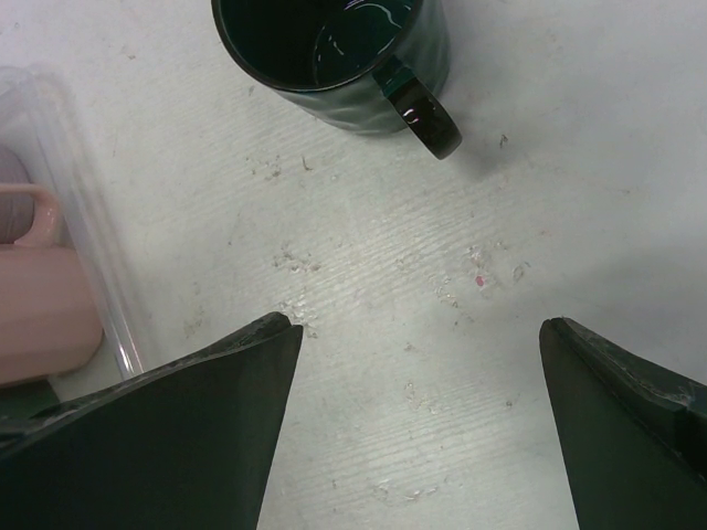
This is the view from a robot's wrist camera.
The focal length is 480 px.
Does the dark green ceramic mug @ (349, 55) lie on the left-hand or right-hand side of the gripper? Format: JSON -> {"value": "left"}
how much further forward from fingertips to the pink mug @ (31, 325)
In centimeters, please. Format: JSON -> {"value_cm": 5.7}
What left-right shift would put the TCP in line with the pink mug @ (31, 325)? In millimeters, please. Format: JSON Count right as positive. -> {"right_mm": -209}
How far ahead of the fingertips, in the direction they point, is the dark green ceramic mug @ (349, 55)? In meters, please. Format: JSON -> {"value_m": 0.175}
